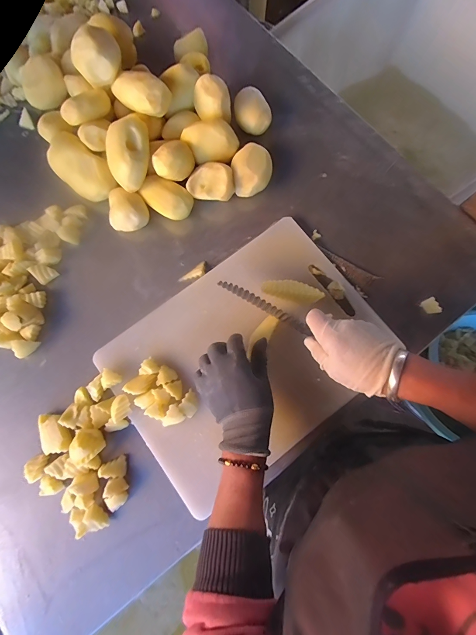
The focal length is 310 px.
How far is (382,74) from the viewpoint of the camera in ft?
3.942

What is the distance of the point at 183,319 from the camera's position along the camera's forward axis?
0.465 meters

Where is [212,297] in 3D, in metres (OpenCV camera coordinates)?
(-0.038, -0.029, 0.453)

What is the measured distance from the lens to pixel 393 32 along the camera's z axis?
110.2cm

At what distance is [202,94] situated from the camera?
49.3 centimetres

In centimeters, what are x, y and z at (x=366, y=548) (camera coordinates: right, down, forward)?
(7.2, 13.0, 17.6)

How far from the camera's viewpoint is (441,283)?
19.93 inches

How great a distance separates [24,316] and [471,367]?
99.9cm

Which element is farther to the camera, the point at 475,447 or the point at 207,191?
the point at 207,191

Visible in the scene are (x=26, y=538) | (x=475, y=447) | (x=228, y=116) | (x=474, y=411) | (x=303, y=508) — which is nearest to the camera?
(x=475, y=447)

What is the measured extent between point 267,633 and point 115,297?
0.475 m

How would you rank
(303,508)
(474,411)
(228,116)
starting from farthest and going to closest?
(228,116) > (303,508) > (474,411)

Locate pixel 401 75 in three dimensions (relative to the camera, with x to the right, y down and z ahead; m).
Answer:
(0.629, -0.933, 1.201)

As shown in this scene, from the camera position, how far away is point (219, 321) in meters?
0.452

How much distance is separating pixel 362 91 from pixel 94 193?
1.156 m

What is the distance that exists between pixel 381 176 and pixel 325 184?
0.103m

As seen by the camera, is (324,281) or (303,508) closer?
(303,508)

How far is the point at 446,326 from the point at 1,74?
90.9 centimetres

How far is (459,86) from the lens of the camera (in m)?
1.130

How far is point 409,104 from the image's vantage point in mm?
1228

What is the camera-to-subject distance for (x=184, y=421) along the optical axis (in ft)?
1.441

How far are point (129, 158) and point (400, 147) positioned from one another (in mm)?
1124

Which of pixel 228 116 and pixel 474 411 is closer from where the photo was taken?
pixel 474 411
